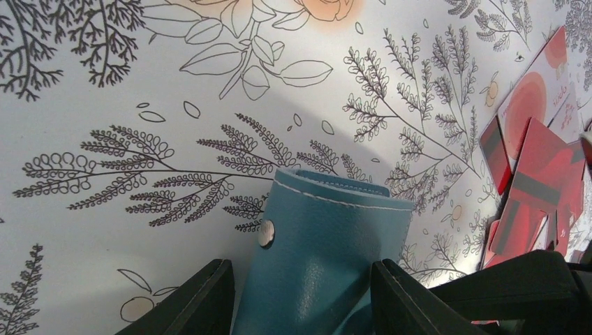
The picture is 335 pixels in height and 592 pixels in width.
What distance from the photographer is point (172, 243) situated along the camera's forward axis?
0.087 meters

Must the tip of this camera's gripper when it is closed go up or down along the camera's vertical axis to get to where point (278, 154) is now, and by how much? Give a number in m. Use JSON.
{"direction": "up", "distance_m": 0.038}

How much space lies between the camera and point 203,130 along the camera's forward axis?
0.085m

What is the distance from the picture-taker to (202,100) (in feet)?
0.274

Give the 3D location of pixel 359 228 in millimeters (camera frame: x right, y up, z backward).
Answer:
(18, -18, -90)

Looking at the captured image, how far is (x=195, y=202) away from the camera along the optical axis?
0.088m

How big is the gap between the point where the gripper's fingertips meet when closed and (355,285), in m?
0.017

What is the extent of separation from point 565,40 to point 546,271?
0.575ft

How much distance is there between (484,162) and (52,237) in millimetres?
197

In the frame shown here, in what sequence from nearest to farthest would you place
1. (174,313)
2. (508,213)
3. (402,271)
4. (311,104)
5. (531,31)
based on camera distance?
(174,313)
(402,271)
(311,104)
(531,31)
(508,213)

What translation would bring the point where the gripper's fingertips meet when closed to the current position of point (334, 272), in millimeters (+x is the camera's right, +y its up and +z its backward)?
(9, 3, 5)

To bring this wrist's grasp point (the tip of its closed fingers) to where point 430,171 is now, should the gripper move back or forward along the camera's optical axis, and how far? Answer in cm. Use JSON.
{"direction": "forward", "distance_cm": 5.2}

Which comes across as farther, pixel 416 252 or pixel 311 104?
pixel 416 252

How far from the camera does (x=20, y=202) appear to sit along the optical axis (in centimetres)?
6.7

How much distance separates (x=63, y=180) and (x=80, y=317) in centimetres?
3.7

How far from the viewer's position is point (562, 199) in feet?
0.823

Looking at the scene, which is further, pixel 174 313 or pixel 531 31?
pixel 531 31

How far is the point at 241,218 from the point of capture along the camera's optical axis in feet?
0.319

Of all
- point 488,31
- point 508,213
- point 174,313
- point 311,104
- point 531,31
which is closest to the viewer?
point 174,313

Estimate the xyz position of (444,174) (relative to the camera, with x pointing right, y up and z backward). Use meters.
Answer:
(0.075, -0.004, -0.154)

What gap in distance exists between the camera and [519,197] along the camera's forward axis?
0.665 ft

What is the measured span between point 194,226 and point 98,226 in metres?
0.024

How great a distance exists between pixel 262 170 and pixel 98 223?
47 mm

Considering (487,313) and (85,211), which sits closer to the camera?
(85,211)

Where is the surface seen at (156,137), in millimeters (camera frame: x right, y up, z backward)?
(-37, 8, -79)

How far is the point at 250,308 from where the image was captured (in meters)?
0.091

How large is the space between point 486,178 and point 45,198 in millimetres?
204
